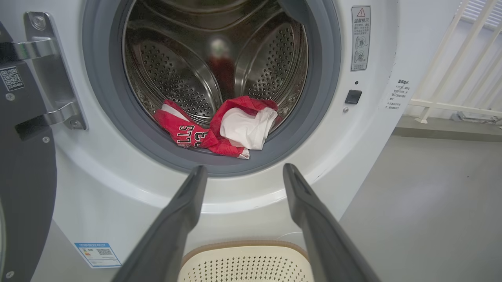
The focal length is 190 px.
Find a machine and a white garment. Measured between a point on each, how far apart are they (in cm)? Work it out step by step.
Machine: at (328, 56), depth: about 26.0 cm
White garment: at (244, 128), depth: about 38.7 cm
Offset across the image: about 14.7 cm
Depth offset = 38.7 - 26.0 = 12.7 cm
Straight-line distance = sqrt(offset across the image^2 + depth offset^2) = sqrt(14.7^2 + 12.7^2) = 19.4 cm
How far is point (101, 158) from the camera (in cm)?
29.4
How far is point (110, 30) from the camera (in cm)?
20.8
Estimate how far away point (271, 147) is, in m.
0.36
